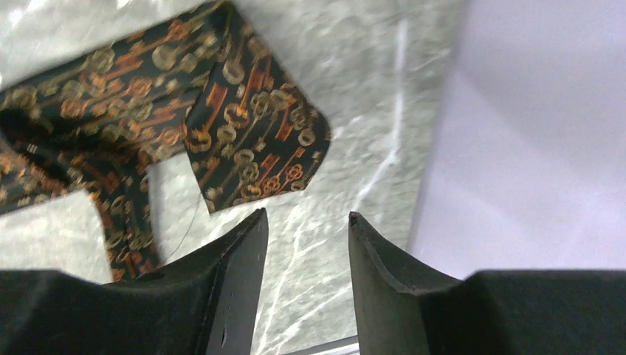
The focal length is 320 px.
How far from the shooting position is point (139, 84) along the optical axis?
0.566 feet

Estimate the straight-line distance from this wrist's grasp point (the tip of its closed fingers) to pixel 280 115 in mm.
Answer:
79

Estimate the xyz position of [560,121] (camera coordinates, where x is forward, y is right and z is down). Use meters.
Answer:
(0.283, 0.216, -0.048)

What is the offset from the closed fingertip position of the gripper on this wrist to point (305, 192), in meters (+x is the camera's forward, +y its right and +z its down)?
(0.092, -0.004, -0.006)

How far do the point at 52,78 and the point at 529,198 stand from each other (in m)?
0.391

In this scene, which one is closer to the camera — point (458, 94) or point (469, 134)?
point (458, 94)

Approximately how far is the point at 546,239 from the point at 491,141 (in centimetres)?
18.3

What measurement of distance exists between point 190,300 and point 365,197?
0.209 meters

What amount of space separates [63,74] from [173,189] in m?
0.085

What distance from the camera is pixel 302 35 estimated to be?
0.188 m

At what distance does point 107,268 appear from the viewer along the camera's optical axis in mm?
223

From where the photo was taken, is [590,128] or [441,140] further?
[590,128]

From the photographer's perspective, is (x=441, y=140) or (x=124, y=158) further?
(x=441, y=140)

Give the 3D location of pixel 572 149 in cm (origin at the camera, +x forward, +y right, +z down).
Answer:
(30.5, 24.4, -2.5)

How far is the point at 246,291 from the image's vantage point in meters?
0.104

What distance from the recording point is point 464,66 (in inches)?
9.11

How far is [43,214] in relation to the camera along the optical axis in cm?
19.3

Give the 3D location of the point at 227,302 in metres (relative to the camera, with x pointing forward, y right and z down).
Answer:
(0.084, -0.024, 0.033)

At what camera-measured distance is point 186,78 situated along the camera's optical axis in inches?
7.02

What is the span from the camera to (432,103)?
23.6 centimetres

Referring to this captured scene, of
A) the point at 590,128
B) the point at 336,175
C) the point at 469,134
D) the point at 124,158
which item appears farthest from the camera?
the point at 590,128

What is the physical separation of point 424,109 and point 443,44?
4.5 cm

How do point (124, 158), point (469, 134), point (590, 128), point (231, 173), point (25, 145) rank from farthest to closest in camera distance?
point (590, 128) → point (469, 134) → point (231, 173) → point (124, 158) → point (25, 145)

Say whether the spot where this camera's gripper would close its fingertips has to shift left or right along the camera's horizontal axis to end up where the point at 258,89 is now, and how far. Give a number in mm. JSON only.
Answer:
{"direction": "left", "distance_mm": 30}

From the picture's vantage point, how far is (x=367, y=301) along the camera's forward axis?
0.085 m

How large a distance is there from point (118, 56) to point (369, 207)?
0.199 meters

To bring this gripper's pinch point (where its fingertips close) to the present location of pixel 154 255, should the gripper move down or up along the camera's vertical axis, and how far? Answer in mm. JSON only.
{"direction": "down", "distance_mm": 37}
